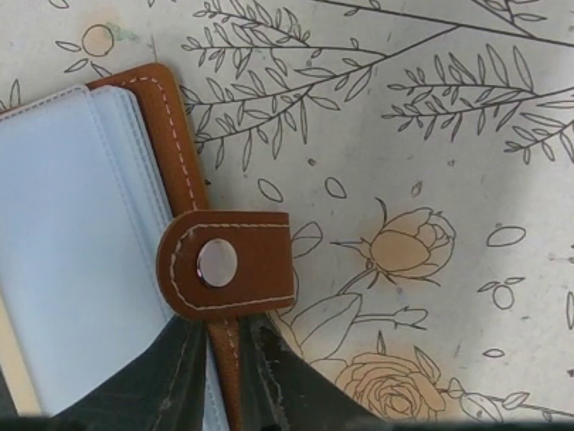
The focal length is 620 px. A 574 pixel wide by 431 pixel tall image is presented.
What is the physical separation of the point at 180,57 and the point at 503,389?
0.11 metres

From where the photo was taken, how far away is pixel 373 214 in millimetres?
147

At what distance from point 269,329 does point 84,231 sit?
5.5 centimetres

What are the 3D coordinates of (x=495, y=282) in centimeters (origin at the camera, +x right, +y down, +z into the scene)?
(4.7, 1.6, 14.5)

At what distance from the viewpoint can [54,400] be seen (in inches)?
6.03

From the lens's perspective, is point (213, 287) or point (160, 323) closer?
point (213, 287)

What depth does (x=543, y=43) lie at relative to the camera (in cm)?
13.8

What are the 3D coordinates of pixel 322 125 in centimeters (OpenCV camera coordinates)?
(0.8, -2.1, 14.6)

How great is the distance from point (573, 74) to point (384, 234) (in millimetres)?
52

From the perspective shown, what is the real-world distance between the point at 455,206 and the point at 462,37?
0.122 feet

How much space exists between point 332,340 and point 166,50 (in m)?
0.08

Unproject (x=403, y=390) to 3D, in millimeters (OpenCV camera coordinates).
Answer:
(28, 43, 150)

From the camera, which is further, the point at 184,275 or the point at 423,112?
the point at 423,112

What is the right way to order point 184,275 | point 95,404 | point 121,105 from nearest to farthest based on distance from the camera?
point 95,404, point 184,275, point 121,105

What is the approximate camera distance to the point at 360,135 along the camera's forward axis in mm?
145

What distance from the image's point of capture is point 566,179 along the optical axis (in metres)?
0.14

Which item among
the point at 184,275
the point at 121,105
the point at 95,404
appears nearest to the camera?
the point at 95,404

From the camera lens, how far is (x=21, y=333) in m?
0.15

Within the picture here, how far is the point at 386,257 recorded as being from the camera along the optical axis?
14.7 centimetres

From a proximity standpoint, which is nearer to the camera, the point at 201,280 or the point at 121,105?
the point at 201,280

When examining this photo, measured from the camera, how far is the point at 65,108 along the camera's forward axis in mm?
141

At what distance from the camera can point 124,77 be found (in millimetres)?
145

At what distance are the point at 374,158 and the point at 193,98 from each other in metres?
0.05
